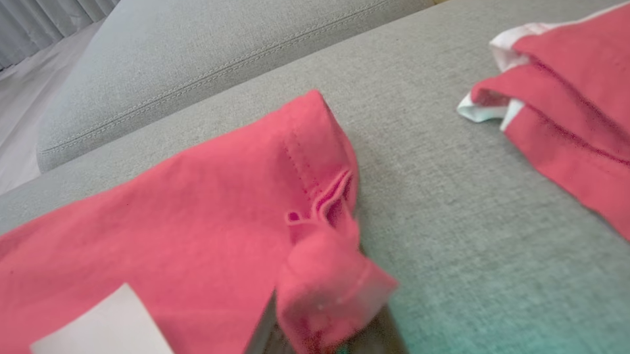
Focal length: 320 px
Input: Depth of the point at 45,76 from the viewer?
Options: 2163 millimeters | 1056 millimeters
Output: 2163 millimeters
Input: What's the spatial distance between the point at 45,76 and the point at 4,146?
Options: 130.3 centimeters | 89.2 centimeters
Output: 89.2 centimeters
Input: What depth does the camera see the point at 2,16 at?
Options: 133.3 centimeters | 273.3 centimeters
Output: 273.3 centimeters
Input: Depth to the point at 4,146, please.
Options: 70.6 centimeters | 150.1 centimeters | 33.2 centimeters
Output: 150.1 centimeters
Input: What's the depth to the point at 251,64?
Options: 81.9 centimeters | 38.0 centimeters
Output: 38.0 centimeters
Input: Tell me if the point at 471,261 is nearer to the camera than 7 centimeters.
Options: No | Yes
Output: No
